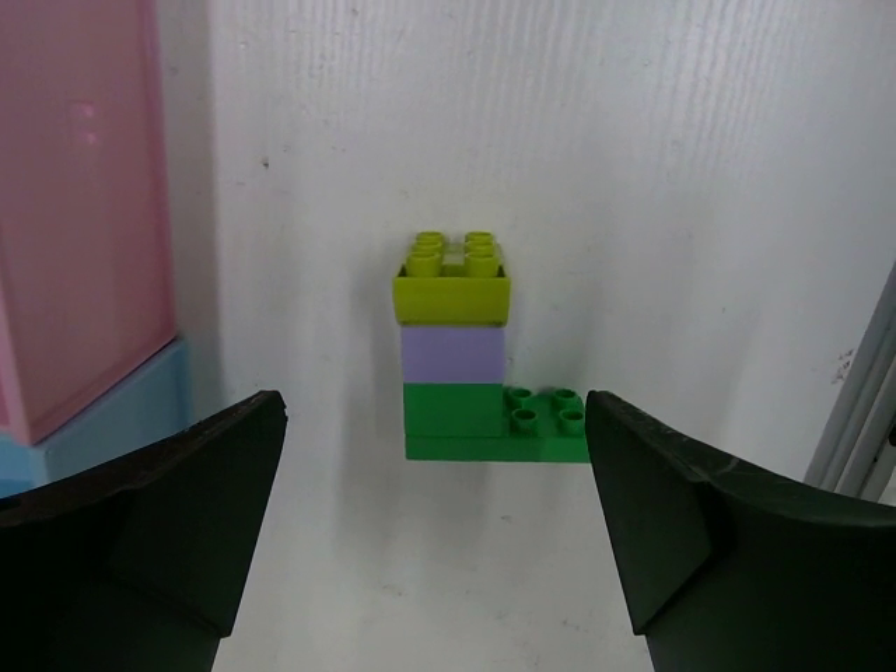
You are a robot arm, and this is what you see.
The gripper backs away from the wide pink bin at [86, 255] by moving to the right.
To place the wide pink bin at [86, 255] at the purple brick at [437, 353], the robot would have to move it horizontally to the right in the image.
